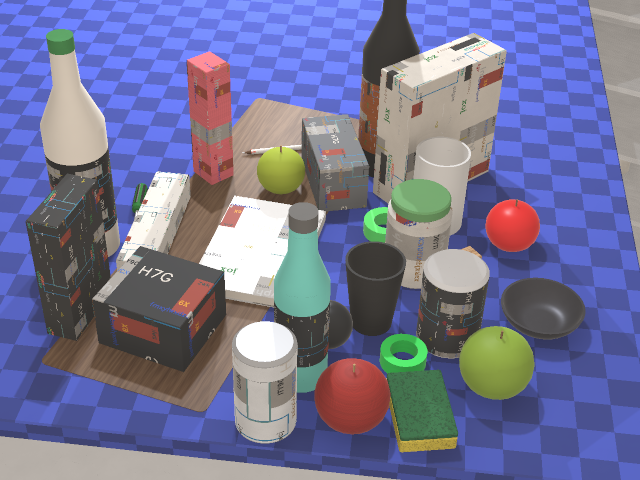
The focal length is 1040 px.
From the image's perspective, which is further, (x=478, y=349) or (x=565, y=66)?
(x=565, y=66)

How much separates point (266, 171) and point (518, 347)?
0.458 meters

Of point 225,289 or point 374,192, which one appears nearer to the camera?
point 225,289

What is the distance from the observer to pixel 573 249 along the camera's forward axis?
1.364m

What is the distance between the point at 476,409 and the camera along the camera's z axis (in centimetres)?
114.1

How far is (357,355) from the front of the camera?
3.944 feet

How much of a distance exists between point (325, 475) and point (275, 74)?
945 millimetres

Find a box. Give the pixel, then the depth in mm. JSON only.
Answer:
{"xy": [437, 107], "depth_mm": 1343}

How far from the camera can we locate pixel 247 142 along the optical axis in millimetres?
1543

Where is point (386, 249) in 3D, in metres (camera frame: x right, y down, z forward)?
(0.078, 0.011, 1.213)

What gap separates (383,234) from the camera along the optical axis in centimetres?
135.1

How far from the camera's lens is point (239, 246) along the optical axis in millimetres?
1328

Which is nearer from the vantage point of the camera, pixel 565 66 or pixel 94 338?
pixel 94 338

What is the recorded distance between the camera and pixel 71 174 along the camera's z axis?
1179 millimetres

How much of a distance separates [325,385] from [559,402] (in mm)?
272

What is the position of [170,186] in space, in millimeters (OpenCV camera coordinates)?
(-200, -72, 1386)

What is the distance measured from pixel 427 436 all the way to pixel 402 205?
0.289 meters

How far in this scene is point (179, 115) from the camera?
159.9 cm
